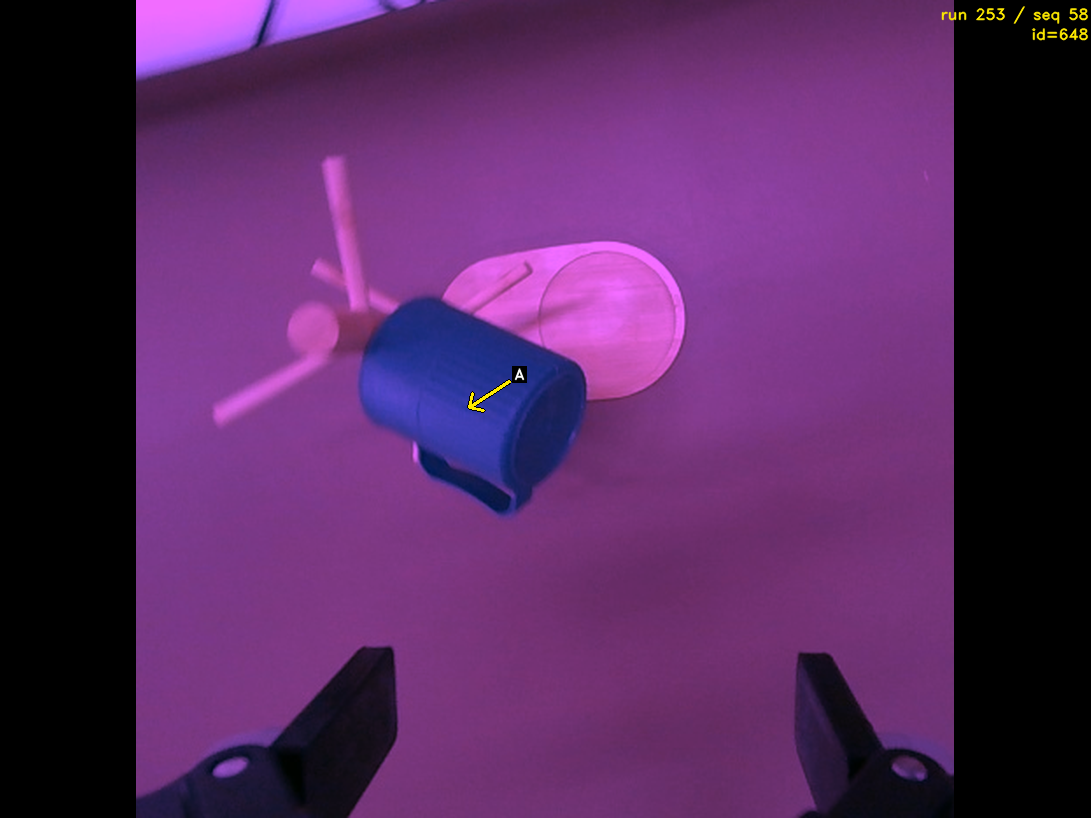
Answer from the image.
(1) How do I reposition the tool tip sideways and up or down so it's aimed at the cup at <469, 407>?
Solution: Left by 79 mm, then up by 45 mm
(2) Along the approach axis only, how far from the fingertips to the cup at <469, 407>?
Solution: About 189 mm
